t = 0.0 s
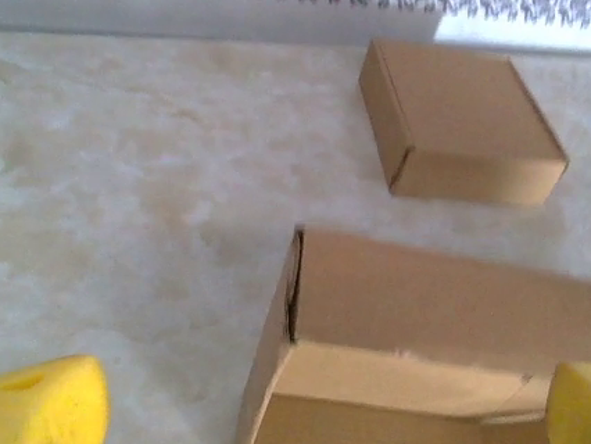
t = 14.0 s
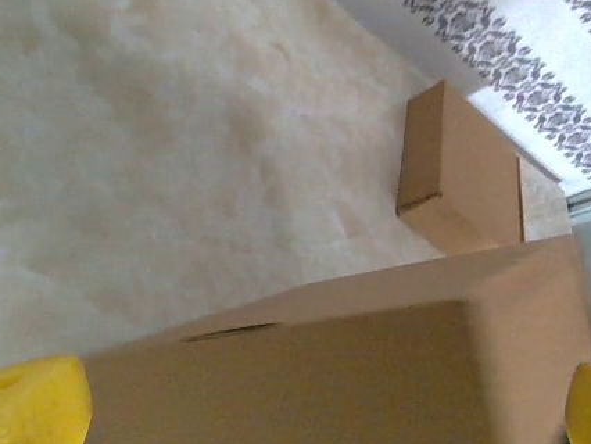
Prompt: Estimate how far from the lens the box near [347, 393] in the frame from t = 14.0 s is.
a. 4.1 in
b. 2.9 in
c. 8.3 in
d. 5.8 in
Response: d. 5.8 in

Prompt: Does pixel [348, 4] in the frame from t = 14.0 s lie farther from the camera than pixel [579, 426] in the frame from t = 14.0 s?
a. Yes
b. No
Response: a. Yes

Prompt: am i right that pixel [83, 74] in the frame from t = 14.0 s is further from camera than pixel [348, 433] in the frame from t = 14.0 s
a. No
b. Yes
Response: b. Yes

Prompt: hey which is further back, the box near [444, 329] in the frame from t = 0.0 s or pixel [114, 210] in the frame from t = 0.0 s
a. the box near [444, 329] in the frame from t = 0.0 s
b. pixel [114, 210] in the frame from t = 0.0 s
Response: b. pixel [114, 210] in the frame from t = 0.0 s

